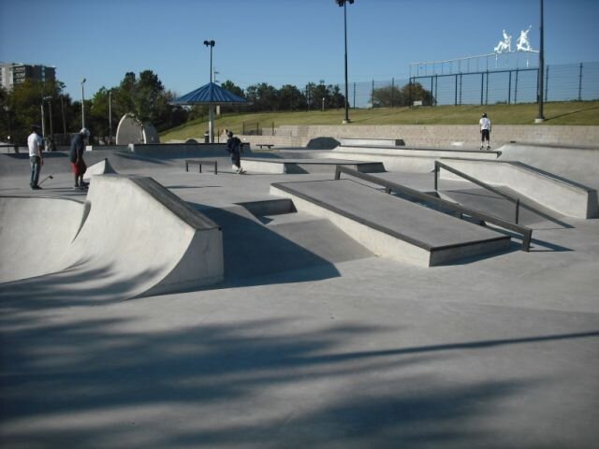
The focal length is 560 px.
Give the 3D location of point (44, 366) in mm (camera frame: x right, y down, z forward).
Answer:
(-2028, 1127, 4484)

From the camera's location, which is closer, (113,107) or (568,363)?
(568,363)

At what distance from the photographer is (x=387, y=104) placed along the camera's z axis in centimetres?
5791

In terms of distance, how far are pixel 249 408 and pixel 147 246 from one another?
13.1ft

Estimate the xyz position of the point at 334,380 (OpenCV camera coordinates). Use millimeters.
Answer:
(270, 1197, 4332)

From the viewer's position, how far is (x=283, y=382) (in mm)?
4289

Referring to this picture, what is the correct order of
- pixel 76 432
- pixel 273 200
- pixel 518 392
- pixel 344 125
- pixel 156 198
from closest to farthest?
pixel 76 432, pixel 518 392, pixel 156 198, pixel 273 200, pixel 344 125

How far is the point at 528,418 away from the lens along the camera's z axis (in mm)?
3736

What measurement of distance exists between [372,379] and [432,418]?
0.72m

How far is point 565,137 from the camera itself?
26.9 m

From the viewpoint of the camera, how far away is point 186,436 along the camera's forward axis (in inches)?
136

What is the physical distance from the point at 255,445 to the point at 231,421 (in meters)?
0.34

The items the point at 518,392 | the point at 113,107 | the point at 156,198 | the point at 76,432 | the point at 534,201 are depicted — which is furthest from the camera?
the point at 113,107

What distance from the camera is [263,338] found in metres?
5.24

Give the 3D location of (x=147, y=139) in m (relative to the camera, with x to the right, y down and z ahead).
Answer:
(-8.65, -4.81, 32.06)

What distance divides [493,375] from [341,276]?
338 centimetres

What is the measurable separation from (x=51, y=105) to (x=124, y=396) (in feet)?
239

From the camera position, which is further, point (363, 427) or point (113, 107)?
point (113, 107)

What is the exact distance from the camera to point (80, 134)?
12.2 m

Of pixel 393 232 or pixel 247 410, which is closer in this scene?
pixel 247 410

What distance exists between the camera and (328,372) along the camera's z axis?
4.48 meters

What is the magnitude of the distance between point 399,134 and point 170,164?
19.4 m

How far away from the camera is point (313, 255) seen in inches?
332
